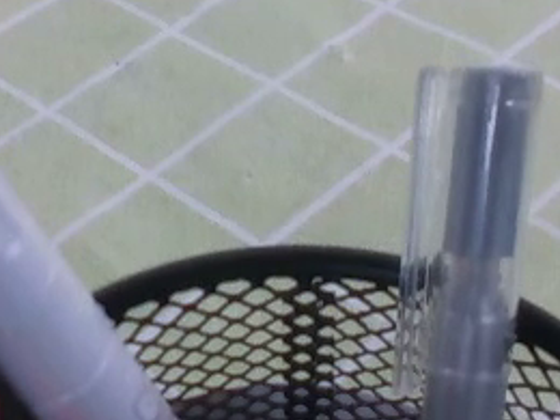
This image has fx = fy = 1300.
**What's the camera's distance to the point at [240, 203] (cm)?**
32.3

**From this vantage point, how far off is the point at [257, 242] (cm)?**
31.3

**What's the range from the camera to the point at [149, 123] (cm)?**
34.6

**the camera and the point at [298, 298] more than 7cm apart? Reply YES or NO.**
YES

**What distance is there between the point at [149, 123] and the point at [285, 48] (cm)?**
4.8

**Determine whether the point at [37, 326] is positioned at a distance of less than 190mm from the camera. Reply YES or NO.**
YES

